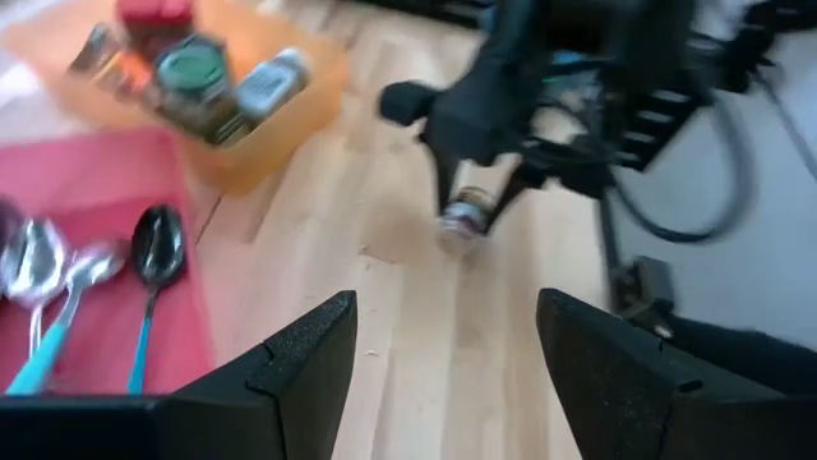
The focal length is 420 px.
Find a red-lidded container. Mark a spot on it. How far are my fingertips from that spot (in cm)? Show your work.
Where the fingertips would meet: at (450, 306), depth ≈ 11.0 cm
Red-lidded container: at (157, 19), depth ≈ 36.8 cm
Ahead = object depth − fingertip depth = 36.8 − 11.0 = 25.8 cm
Right of the fingertips ≈ -23.9 cm
Down from the fingertips ≈ -21.1 cm
Distance = √(ahead² + right² + down²) = √(25.8² + (-23.9)² + (-21.1)²) = 41.0 cm
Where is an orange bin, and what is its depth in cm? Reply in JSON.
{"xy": [46, 40], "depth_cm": 38.4}
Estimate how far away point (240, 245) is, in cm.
35.0
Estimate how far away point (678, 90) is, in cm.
63.2
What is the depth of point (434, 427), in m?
0.291
